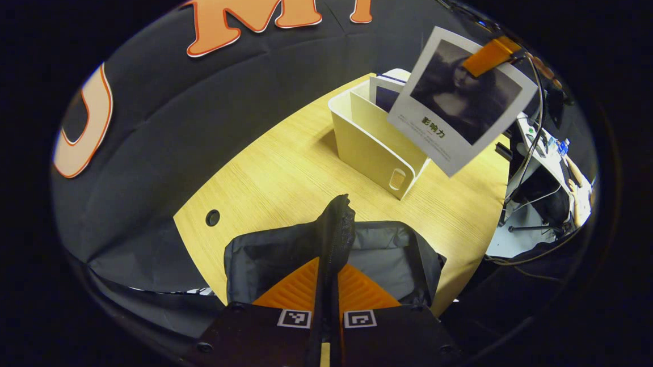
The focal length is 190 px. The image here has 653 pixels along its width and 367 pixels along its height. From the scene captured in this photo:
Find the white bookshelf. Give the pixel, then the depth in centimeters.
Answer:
(363, 147), 38.0 centimeters

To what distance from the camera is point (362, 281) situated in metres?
0.100

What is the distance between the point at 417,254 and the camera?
12.46 inches

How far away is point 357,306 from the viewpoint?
0.245 feet

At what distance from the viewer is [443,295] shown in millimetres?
287

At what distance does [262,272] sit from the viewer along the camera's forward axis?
0.302 metres

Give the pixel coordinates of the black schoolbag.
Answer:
[266, 254]

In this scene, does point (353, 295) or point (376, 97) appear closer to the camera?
point (353, 295)

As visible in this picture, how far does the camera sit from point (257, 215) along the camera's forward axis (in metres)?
0.450

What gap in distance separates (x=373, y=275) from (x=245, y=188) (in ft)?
1.414

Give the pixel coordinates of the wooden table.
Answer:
[278, 175]

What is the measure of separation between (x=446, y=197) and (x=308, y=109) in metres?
0.587

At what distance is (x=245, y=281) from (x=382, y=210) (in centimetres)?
35.8

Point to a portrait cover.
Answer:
[459, 101]

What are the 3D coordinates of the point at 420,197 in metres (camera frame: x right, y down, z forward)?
(0.246, 0.040, 0.427)

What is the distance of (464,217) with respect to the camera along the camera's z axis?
1.249 ft

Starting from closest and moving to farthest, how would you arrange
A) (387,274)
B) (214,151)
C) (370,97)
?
(387,274) < (370,97) < (214,151)

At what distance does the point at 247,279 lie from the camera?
11.39 inches

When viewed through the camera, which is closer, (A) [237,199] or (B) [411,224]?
(B) [411,224]

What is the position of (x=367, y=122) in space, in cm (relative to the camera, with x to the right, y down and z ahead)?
(10.0, -17.0, 41.5)

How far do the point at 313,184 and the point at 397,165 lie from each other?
0.229 metres
